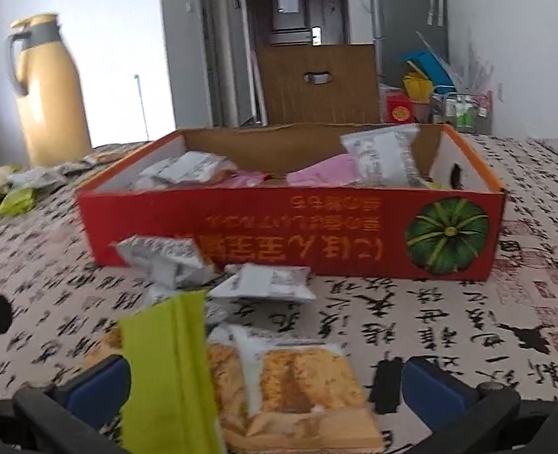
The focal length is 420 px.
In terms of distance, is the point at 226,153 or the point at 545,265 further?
the point at 226,153

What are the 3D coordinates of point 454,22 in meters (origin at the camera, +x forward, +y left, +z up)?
(2.442, -1.199, 1.421)

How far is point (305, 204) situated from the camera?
0.894 feet

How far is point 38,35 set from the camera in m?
0.63

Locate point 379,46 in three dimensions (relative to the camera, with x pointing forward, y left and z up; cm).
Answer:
(281.3, -74.1, 133.3)

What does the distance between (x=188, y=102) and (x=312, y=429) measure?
10.469ft

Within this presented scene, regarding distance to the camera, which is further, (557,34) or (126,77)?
(126,77)

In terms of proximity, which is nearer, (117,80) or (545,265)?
(545,265)

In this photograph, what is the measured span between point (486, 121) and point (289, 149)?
1.81m

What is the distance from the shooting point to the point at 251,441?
0.479 feet

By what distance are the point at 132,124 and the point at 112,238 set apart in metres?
2.82

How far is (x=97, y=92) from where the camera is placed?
2.79 meters

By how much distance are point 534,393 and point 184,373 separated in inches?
6.93

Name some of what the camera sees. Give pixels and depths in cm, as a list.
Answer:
- orange cake packet (300, 389): 16.7 cm
- red cardboard box (300, 231): 28.3 cm

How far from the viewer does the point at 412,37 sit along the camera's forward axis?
8.960 feet

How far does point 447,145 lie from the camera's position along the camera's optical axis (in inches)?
16.37

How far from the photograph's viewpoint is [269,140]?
1.603ft

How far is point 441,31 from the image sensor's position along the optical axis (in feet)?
8.72
